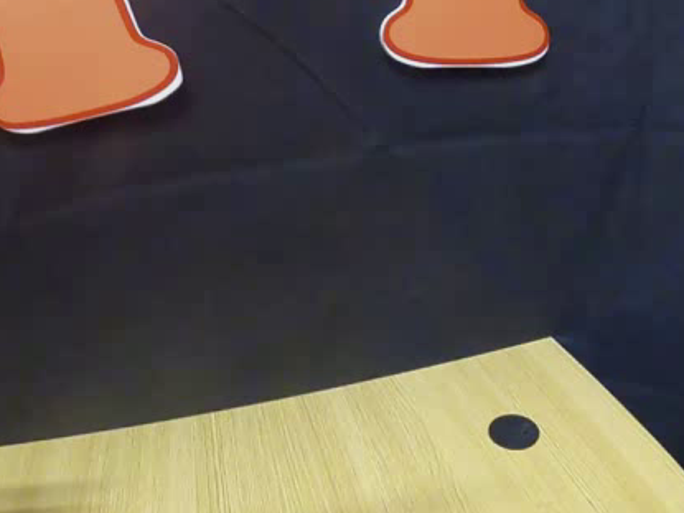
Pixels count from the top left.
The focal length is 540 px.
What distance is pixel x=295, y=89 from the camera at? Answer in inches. 15.2
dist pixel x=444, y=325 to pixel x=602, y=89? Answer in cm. 32.5
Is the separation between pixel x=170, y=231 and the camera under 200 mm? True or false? False
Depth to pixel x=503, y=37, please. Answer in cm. 39.6
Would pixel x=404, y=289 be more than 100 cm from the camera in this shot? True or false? False
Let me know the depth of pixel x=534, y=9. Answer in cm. 38.9
